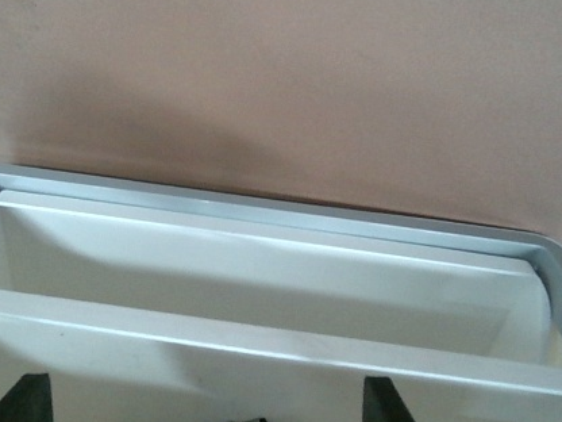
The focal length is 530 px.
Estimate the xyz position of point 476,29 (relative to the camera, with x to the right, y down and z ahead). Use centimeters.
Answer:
(7.5, -7.0, 20.6)

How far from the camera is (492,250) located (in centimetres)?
24.7

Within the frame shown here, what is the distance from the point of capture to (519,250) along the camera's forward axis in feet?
0.808

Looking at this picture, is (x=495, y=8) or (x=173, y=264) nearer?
(x=495, y=8)

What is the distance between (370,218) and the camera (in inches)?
9.63

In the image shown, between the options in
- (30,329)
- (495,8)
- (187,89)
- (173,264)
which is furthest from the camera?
(173,264)

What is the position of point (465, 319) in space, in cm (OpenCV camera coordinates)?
(8.7, 5.2, 25.5)

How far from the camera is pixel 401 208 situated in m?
0.253

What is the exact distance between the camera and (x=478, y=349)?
0.263 meters

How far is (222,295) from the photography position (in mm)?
253

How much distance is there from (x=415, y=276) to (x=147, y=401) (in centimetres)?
12.8

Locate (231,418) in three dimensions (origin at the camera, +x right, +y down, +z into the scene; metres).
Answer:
(-0.020, 0.082, 0.206)

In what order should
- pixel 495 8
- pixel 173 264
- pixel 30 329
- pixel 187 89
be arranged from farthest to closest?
1. pixel 173 264
2. pixel 187 89
3. pixel 495 8
4. pixel 30 329

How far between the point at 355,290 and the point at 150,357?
106 millimetres

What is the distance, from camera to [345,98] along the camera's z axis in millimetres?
223

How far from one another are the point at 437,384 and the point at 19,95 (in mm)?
209

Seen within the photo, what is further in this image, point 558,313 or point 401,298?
point 401,298

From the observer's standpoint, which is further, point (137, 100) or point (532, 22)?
point (137, 100)

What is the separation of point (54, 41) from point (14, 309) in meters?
0.113

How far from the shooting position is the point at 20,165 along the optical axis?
0.249m

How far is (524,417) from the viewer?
0.187m

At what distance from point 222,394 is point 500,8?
17.9cm

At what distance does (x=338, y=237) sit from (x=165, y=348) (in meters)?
0.099
